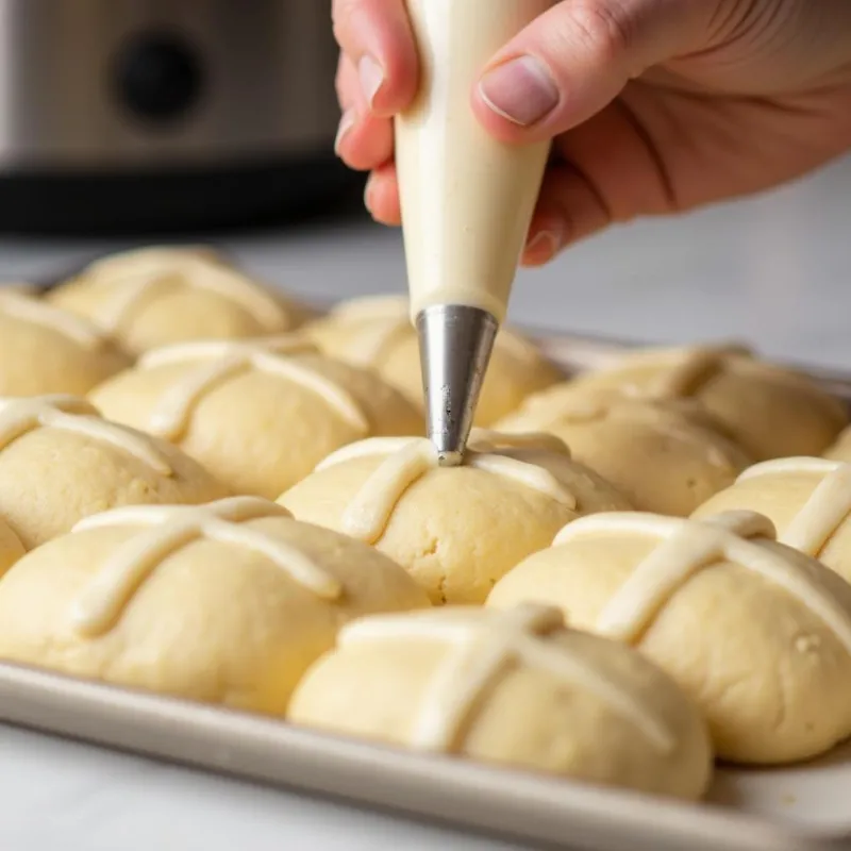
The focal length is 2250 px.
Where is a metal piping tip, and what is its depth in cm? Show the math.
Position in the image: (453, 372)
Edge pixels: (447, 466), (457, 304)
Span in the image = √((457 - 447)² + (466 - 304)²) = 162 px
Real span ≈ 3.3 cm
Distance = focal length · real span / span in the image = 2250 · 3.3 / 162 = 45.8 cm
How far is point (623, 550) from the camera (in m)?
0.437
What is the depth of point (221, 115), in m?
0.848
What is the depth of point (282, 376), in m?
0.553
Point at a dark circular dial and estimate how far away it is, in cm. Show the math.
Position in the image: (159, 77)
Edge pixels: (135, 36), (183, 117)
Span in the image = √((183 - 135)² + (117 - 36)²) = 94 px
Real span ≈ 3.5 cm
Distance = focal length · real span / span in the image = 2250 · 3.5 / 94 = 83.8 cm
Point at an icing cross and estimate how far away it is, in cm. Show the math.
Position in the image: (491, 662)
Edge pixels: (341, 636), (667, 726)
Span in the image = √((667 - 341)² + (726 - 636)²) = 338 px
Real span ≈ 5.9 cm
Distance = focal length · real span / span in the image = 2250 · 5.9 / 338 = 39.3 cm
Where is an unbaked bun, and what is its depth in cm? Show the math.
Position in the image: (510, 699)
Edge pixels: (318, 664), (707, 737)
Span in the image = √((707 - 318)² + (737 - 664)²) = 396 px
Real span ≈ 6.9 cm
Distance = focal length · real span / span in the image = 2250 · 6.9 / 396 = 39.2 cm
